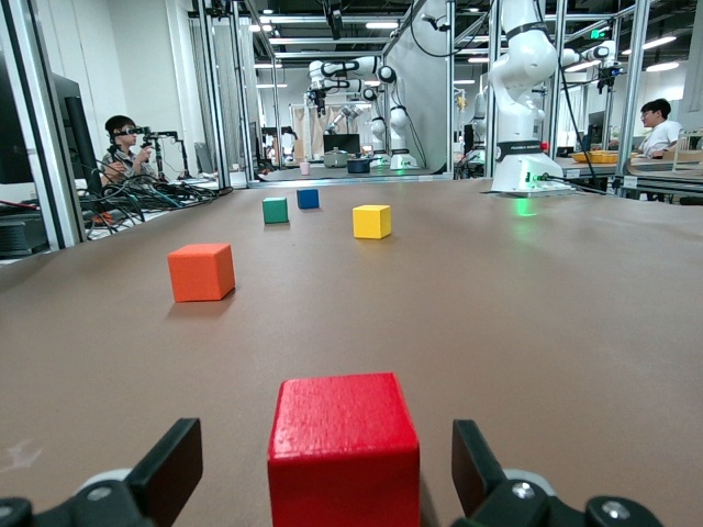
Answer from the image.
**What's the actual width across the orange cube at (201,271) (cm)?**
6.1 centimeters.

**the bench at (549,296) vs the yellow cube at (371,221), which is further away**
The yellow cube.

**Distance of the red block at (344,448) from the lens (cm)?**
13.7 centimeters.

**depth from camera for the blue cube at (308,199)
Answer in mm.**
1160 millimeters.

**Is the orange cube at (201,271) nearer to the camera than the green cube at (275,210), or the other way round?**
The orange cube.

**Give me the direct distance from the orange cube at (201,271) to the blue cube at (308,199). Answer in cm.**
76.5 centimeters.

